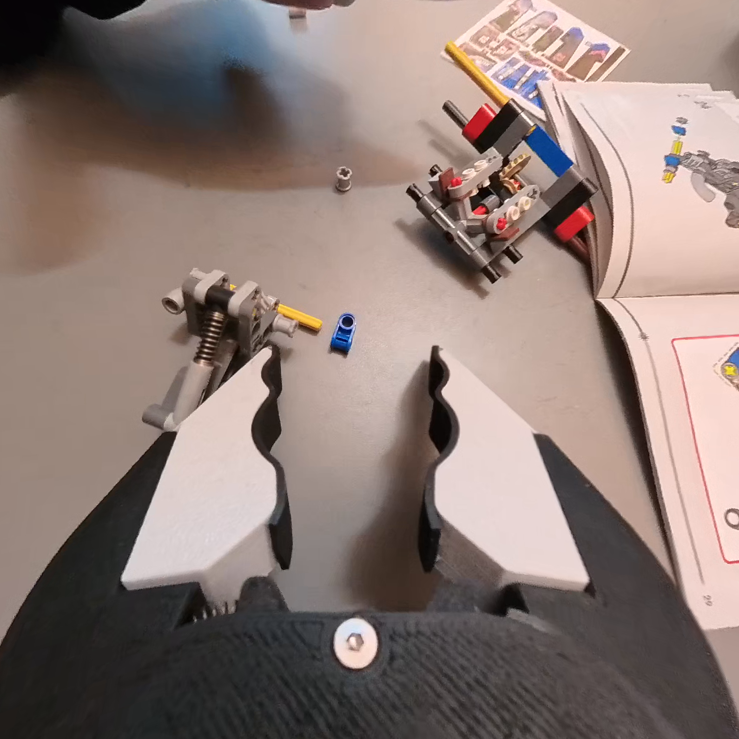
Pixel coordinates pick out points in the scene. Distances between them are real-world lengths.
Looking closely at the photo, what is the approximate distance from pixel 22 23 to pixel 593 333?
310 millimetres

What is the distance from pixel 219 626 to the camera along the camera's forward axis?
0.160ft

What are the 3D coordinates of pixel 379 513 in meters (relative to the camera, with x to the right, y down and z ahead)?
(0.003, 0.055, 0.140)

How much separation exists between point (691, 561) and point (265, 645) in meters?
0.167

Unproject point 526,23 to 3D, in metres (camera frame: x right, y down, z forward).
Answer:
(0.093, -0.206, 0.236)

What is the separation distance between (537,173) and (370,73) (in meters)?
0.107

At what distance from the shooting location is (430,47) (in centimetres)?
22.3

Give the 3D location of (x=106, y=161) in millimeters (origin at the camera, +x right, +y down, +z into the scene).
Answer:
(-127, -99, 178)

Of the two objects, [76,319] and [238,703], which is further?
[76,319]

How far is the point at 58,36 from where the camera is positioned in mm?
201

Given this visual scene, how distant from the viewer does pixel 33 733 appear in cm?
4.2

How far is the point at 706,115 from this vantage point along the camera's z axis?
207 millimetres

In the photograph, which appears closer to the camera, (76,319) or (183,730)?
(183,730)

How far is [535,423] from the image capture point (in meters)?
0.157

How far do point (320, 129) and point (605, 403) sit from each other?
7.46 inches

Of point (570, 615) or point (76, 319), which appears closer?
point (570, 615)

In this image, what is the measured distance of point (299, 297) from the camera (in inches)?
6.51

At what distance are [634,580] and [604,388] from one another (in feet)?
0.397

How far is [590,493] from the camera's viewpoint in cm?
7.6

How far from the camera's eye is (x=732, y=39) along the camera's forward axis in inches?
9.72
